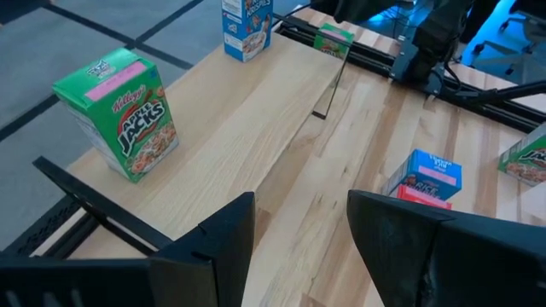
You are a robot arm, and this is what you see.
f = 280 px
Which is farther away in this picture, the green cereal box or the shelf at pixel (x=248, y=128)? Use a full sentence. Seen from the camera, of the green cereal box and the shelf the further one is the shelf.
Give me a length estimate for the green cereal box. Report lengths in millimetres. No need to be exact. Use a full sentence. Physically, the green cereal box is about 124 mm in length.
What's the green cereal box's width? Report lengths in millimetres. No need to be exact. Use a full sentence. In reality, the green cereal box is 83 mm wide.
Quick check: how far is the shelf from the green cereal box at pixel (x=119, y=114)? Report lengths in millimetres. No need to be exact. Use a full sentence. The real-world distance between the shelf and the green cereal box is approximately 168 mm.
